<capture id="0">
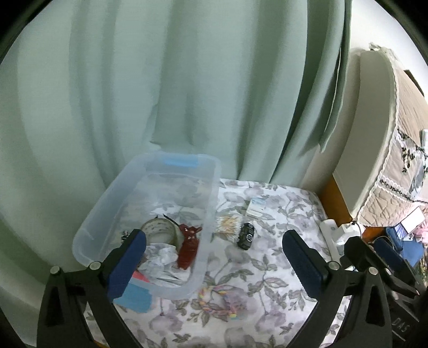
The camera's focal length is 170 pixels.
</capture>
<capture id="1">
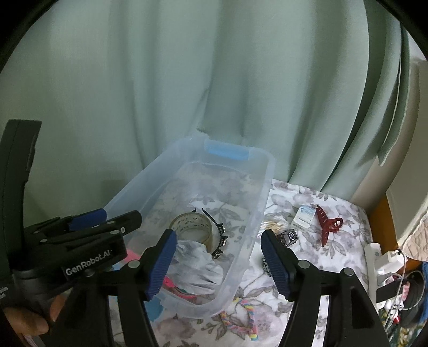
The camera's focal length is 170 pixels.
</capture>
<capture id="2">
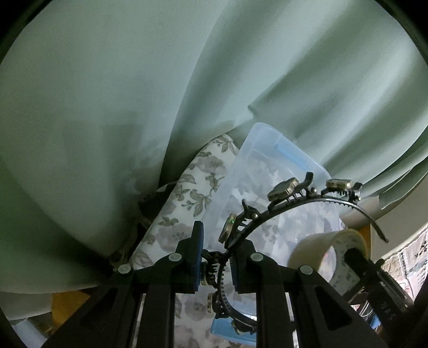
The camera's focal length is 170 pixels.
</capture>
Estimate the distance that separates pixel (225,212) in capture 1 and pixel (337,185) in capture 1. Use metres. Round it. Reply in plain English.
Around 0.34 metres.

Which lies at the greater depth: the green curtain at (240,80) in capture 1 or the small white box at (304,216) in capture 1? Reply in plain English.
I think the small white box.

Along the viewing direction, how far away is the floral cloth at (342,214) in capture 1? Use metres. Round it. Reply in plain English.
Depth: 0.38 metres.

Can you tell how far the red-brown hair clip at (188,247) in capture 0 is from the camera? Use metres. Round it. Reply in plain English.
The camera is 0.31 metres from the red-brown hair clip at (188,247) in capture 0.

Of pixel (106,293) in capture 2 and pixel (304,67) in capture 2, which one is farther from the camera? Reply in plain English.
Pixel (304,67) in capture 2 is further away.

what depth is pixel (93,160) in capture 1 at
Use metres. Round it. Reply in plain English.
0.30 metres from the camera.

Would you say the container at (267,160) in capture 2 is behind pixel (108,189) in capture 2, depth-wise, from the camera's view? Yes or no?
yes

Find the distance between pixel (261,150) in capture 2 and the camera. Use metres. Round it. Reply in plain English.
It's 0.32 metres away.

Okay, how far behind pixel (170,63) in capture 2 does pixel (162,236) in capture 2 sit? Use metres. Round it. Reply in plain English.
Close to 0.09 metres.

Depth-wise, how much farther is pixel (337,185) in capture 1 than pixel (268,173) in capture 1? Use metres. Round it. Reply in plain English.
Pixel (337,185) in capture 1 is 0.13 metres farther back.

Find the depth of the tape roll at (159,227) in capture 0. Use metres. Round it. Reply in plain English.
Roughly 0.38 metres.

